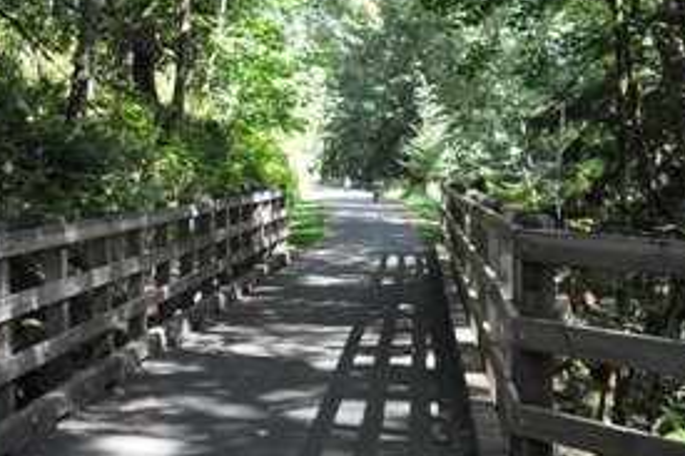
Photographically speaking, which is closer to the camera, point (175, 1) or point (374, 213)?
point (175, 1)

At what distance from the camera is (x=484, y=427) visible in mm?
6273

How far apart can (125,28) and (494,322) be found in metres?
13.8

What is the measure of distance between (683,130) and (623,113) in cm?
88

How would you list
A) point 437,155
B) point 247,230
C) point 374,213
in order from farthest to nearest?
point 437,155 → point 374,213 → point 247,230

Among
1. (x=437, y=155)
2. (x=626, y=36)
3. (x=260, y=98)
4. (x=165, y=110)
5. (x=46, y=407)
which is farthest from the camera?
(x=437, y=155)

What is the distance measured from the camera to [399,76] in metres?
65.2

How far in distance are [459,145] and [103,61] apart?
22614mm

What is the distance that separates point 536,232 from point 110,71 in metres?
16.0

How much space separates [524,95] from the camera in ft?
120

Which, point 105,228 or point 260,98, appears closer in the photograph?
point 105,228

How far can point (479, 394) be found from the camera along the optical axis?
713cm

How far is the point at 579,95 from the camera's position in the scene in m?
13.5

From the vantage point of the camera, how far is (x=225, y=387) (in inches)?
322

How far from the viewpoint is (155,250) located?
31.9 feet

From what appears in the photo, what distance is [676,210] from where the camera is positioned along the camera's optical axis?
11398 millimetres

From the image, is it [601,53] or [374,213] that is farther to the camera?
[374,213]

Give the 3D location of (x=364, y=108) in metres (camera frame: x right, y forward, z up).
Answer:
(1.40, 68.00, 7.77)

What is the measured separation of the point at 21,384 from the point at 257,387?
2.01 meters

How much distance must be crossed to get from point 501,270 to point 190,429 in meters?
2.42

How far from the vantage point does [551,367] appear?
5132 millimetres

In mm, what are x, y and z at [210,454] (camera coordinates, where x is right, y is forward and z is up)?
(-814, 6305, -1395)

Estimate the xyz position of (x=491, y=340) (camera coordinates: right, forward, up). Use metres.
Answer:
(1.02, 7.19, -0.77)
